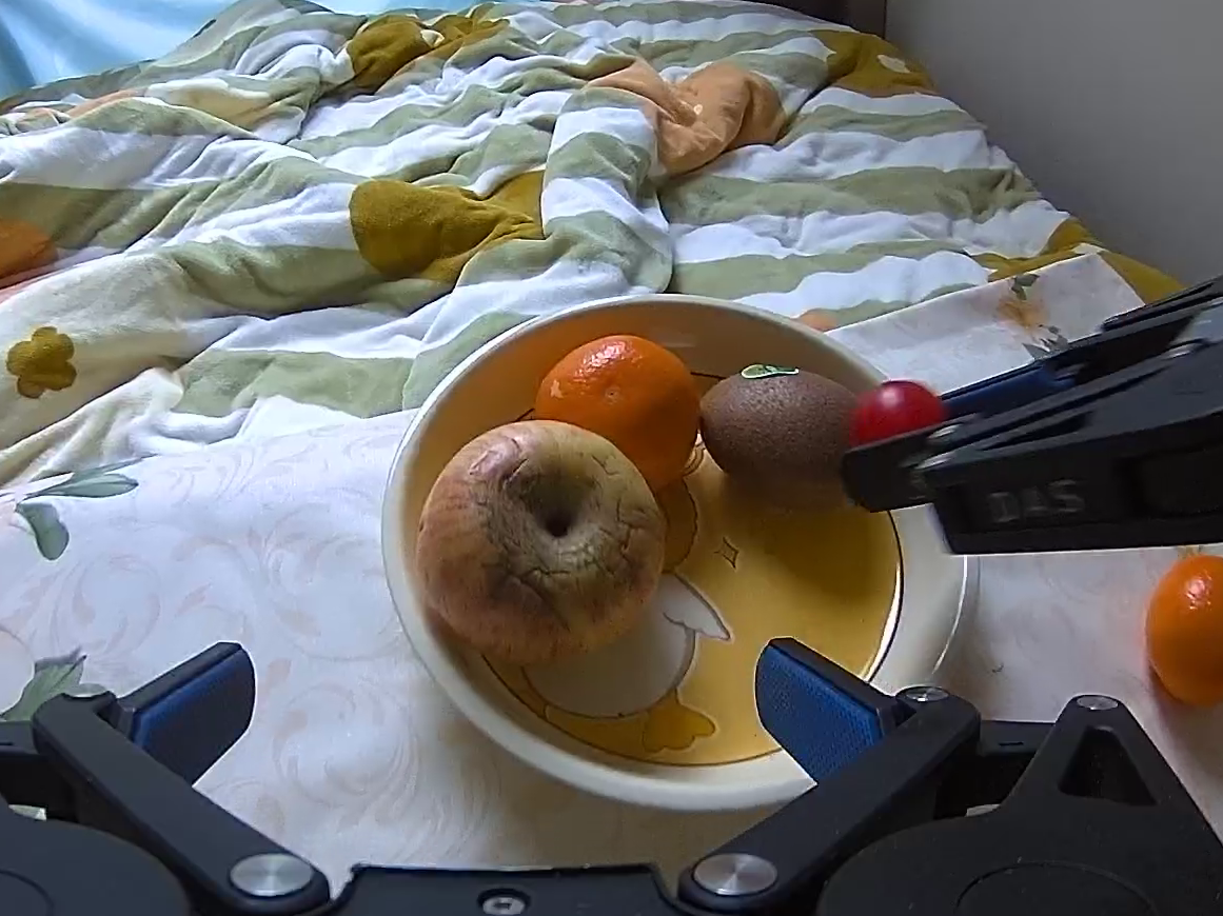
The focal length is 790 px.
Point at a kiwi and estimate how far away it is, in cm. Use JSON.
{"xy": [775, 435], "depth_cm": 24.7}
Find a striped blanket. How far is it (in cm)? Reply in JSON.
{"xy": [278, 221], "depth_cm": 63.6}
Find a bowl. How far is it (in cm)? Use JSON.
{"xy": [652, 716], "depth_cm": 22.6}
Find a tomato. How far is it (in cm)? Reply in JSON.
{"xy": [899, 406], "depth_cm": 18.8}
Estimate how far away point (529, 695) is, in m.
0.230
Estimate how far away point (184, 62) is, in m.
0.920
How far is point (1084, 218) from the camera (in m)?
0.771
